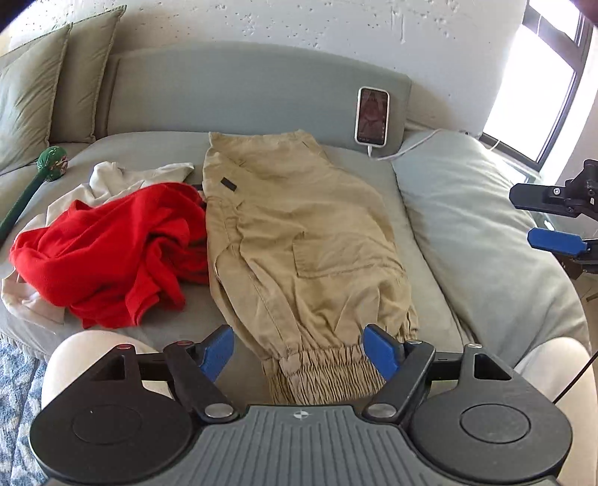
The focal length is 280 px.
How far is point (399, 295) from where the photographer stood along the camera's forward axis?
0.269 metres

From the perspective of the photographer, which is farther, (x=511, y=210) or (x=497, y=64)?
(x=497, y=64)

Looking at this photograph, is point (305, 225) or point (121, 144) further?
point (121, 144)

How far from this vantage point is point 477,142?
0.662m

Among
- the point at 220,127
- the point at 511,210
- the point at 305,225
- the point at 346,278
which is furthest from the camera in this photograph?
the point at 220,127

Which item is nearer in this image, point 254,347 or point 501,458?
point 501,458

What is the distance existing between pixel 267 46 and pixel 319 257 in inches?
25.80

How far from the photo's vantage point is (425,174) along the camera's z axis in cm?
56.8

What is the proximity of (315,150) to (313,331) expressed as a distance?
18.39 inches

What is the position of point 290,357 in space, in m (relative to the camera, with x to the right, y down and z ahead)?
(-0.009, 0.074, 0.211)

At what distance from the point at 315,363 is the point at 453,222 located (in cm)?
38.1

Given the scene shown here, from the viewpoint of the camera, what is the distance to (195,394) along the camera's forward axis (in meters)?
0.066

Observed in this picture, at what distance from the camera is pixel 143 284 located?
0.691ft

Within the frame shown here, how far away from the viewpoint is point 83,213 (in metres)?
0.204

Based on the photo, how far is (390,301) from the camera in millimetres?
261

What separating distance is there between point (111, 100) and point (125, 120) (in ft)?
0.340

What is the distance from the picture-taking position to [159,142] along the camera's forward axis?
0.569 metres

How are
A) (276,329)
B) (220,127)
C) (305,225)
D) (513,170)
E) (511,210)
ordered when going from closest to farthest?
(276,329)
(305,225)
(511,210)
(220,127)
(513,170)

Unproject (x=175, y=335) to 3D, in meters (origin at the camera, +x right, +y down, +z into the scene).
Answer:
(-0.121, 0.069, 0.240)

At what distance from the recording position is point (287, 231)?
1.076ft

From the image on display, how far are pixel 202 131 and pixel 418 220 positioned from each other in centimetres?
59.0

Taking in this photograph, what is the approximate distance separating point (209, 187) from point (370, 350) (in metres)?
0.308

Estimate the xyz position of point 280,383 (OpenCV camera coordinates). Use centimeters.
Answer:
(-1.9, 10.2, 22.0)
